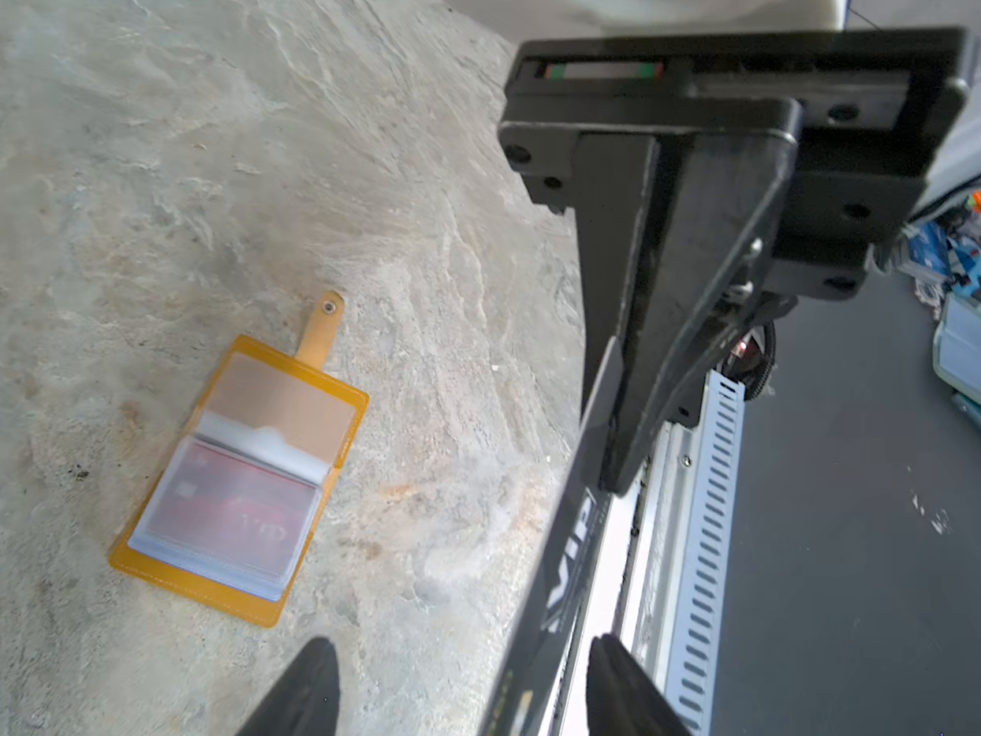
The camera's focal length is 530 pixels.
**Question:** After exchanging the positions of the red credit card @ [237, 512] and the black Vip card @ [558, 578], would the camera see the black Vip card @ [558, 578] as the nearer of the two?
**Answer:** No.

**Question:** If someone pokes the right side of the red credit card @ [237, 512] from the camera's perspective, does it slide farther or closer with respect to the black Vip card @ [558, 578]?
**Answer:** Farther.

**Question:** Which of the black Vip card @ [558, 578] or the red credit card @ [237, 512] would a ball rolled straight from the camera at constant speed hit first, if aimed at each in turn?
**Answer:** The black Vip card.

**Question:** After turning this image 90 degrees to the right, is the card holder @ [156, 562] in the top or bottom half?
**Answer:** Top.

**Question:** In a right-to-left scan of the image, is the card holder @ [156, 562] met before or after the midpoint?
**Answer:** After.

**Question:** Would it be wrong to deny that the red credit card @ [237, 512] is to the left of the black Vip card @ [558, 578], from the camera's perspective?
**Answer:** Yes.

